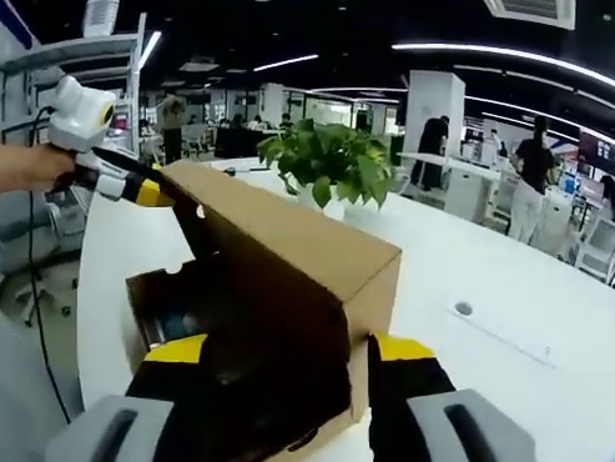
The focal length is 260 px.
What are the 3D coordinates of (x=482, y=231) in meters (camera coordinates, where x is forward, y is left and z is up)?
(0.804, -0.636, -0.007)

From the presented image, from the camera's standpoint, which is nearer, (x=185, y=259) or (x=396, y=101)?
(x=185, y=259)

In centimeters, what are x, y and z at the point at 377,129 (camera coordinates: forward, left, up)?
(577.2, -168.8, 239.2)

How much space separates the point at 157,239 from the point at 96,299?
0.265m

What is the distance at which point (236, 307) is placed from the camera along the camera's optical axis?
34.4cm

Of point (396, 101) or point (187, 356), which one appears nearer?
point (187, 356)

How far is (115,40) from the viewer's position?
121.0 cm

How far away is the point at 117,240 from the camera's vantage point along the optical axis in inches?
22.23

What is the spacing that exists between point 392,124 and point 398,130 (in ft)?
1.014

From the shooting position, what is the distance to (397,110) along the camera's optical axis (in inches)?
212.69

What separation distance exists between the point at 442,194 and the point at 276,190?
3.913 meters

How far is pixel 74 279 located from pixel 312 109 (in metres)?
5.810

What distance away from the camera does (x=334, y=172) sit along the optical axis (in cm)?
63.5

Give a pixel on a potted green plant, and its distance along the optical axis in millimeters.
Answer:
(324, 159), 618 millimeters

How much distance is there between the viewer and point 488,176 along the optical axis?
2.431m

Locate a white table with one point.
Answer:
(537, 415)

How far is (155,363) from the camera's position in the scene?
7.5 centimetres

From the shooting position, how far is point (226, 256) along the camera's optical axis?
0.358 metres

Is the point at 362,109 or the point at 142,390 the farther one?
the point at 362,109
